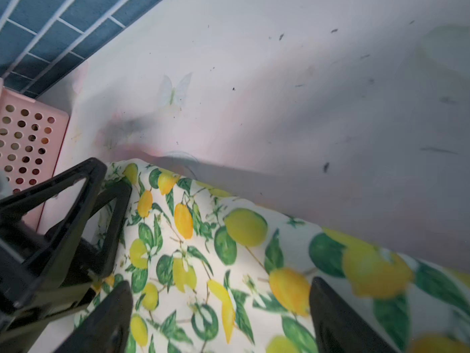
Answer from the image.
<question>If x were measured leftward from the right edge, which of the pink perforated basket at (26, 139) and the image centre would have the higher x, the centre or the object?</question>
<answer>The object</answer>
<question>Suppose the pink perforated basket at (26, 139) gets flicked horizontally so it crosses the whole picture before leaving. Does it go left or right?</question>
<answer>Right</answer>
